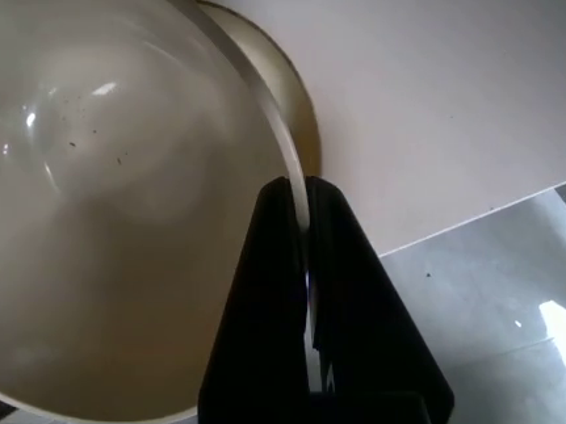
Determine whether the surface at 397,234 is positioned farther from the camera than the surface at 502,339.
No

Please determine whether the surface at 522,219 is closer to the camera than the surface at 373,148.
No

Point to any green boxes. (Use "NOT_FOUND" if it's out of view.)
NOT_FOUND

